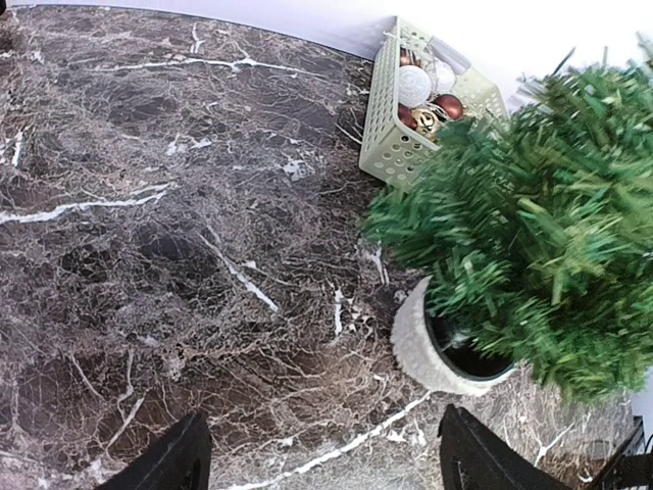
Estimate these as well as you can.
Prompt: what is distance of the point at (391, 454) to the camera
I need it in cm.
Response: Somewhere near 25.3 cm.

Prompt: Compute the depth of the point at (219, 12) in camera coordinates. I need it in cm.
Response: Roughly 41.0 cm from the viewpoint.

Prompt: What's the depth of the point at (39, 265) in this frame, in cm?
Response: Somewhere near 19.9 cm.

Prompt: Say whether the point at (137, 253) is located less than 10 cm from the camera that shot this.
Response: nope

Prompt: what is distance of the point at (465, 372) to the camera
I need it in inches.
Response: Close to 8.9 in.

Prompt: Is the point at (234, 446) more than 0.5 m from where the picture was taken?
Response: nope

